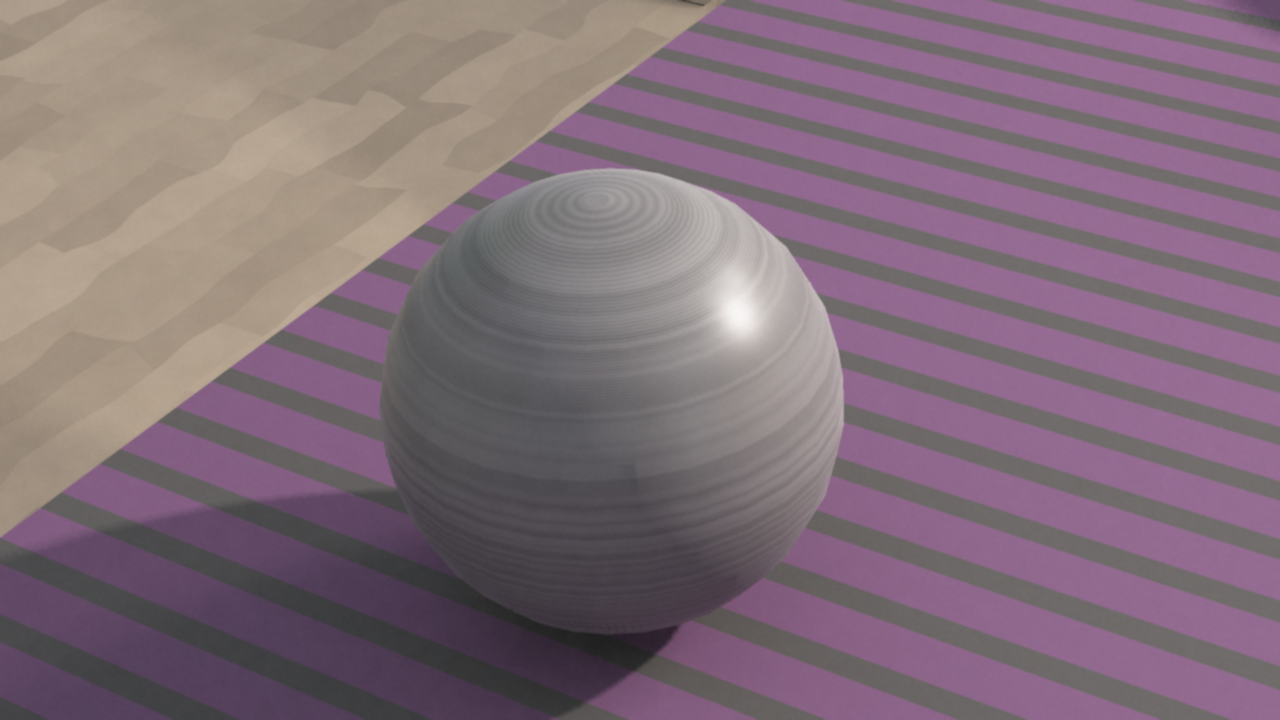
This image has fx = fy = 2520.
true distance the point at (578, 400) to the point at (511, 394):
1 cm.
farther one between the ball seen at (611, 401) and the point at (917, 15):
The point at (917, 15).
sensor-to-point at (511, 394) distance:
33 cm.
the point at (578, 400) camera distance:
33 cm.
the point at (722, 659) camera depth:
37 cm.
the point at (16, 170) distance to camera:
195 cm.
